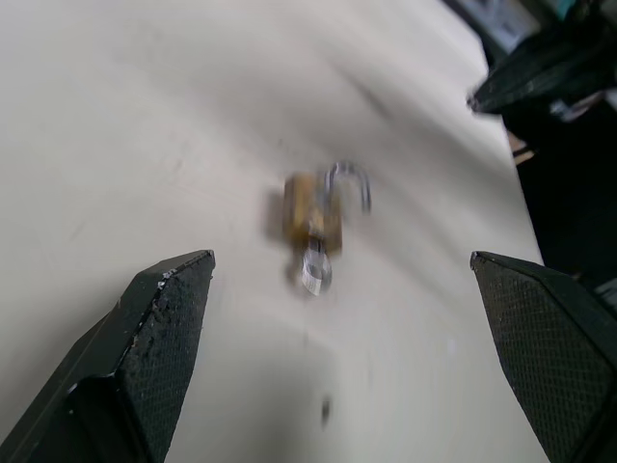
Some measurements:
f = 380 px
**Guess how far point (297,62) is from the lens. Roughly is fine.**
About 193 mm from the camera.

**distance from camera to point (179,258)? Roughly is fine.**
Its depth is about 89 mm.

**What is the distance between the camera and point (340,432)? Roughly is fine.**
That's 103 mm.

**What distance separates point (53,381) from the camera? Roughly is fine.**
56 mm, roughly.

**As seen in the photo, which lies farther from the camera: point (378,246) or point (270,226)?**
Point (378,246), I'd say.

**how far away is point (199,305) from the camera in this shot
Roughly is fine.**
90 mm.

